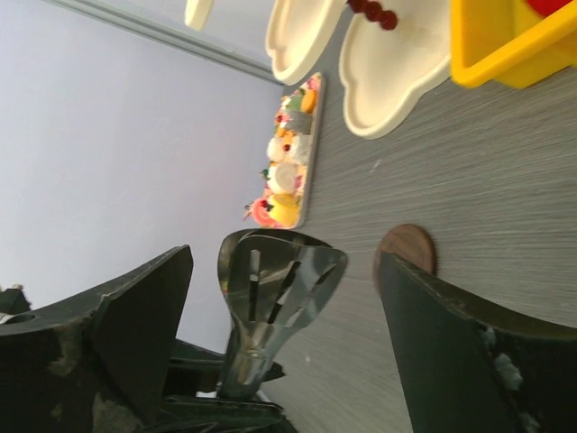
Projected onto the approach axis, the distance from the fingertips to the wooden coaster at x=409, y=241 comes to 13.0 cm.
The lateral shift required before the jaws line up with the wooden coaster is 12.5 cm right.
